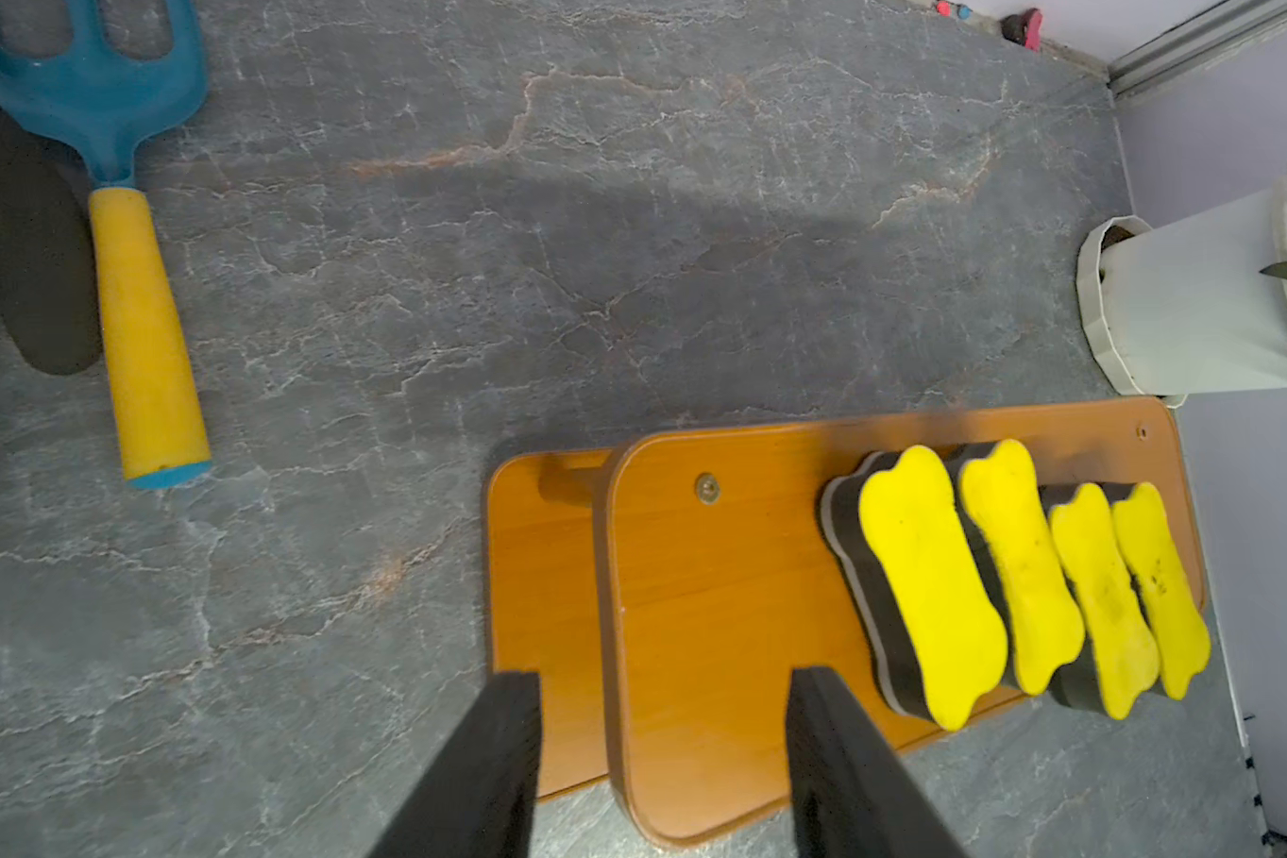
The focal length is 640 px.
length (the yellow handle) (cm) = 10.2
the yellow handle distance from lens (cm) = 21.7
